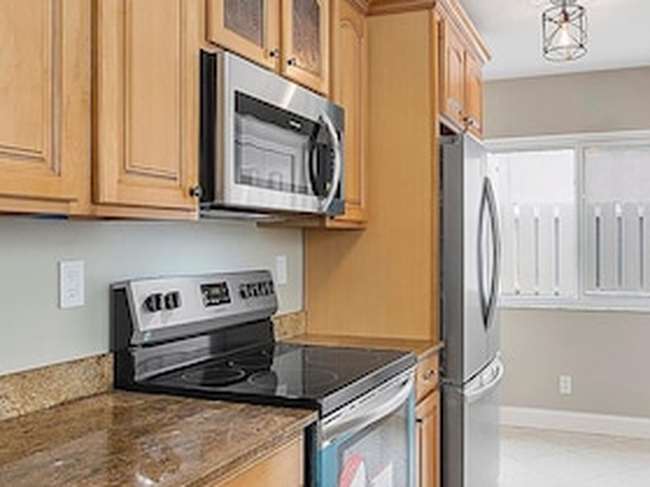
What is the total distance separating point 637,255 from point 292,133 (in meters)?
3.02

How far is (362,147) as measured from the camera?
8.78 ft

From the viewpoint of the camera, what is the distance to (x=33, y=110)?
1311 millimetres

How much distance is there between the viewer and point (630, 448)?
12.7 feet

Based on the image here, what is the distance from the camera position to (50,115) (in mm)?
1353

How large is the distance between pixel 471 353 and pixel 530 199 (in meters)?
2.12

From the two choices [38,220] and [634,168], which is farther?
[634,168]

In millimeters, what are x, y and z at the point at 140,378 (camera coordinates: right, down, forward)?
(-495, 372, 1844)

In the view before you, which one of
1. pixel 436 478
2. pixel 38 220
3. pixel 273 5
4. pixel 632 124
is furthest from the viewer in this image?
pixel 632 124

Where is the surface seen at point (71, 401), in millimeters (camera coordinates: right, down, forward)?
(-624, 396, 1691)

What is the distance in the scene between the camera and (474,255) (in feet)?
9.03

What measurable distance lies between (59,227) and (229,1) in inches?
30.7

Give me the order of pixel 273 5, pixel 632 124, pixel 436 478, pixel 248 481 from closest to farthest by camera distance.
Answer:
pixel 248 481 < pixel 273 5 < pixel 436 478 < pixel 632 124

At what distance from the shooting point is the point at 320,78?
7.69 ft

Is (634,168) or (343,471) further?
(634,168)

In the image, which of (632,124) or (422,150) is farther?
(632,124)

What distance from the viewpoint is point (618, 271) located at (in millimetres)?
4193

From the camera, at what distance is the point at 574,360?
14.0 feet

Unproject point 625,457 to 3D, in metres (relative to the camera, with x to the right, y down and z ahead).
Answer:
(1.80, 1.28, 3.70)

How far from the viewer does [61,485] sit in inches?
43.5

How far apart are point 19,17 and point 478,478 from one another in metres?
2.43

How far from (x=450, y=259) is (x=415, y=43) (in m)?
0.91

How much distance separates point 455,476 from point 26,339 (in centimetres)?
177
